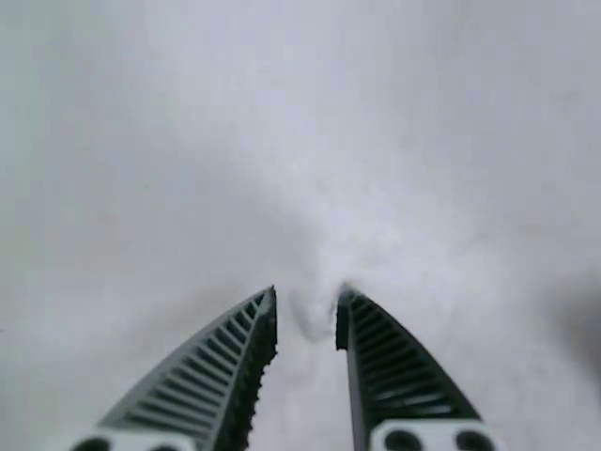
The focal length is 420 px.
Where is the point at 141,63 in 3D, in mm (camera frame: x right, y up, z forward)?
(-55, 56, 147)

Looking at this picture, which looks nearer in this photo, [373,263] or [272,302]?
[272,302]

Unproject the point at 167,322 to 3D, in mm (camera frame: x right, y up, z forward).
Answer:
(-47, -34, 149)

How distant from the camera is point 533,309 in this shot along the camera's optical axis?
15.1 centimetres

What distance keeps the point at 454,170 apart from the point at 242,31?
0.089 m

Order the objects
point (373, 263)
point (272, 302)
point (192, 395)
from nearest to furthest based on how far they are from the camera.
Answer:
point (192, 395), point (272, 302), point (373, 263)

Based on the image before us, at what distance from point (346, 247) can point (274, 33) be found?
0.079 metres

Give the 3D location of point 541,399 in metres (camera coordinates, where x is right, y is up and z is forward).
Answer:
(0.085, -0.061, 0.151)

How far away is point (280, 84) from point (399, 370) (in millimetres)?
102

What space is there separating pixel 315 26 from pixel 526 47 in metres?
0.074

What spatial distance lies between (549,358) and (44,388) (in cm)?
17.8

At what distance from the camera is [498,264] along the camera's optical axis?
0.493 ft

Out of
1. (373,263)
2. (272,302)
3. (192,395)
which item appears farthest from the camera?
(373,263)

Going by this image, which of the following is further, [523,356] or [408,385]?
[523,356]

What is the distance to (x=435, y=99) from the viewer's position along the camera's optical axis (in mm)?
149

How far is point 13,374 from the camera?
0.148 meters

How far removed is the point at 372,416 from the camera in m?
0.083

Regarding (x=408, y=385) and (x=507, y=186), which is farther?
(x=507, y=186)

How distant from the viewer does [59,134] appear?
0.147 meters

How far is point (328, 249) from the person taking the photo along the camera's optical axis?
0.490 ft

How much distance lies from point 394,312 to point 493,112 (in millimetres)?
78

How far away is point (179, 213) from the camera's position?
14.8cm

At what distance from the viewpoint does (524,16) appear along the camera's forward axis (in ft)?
0.491
